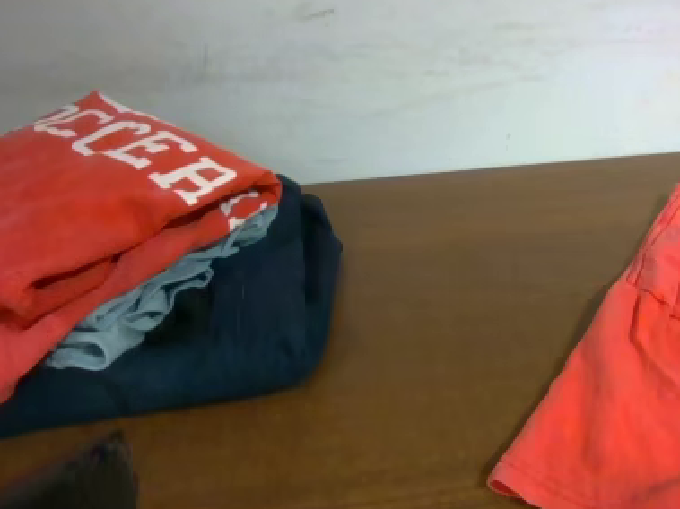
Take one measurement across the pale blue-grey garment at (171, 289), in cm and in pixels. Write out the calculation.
Actual size ≈ 17.2 cm
Edge pixels: (58, 367), (270, 222)
Apparent size = √((270 − 58)² + (367 − 222)²) = 257 px
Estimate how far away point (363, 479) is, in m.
0.29
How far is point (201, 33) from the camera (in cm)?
54.3
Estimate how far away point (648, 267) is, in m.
0.43
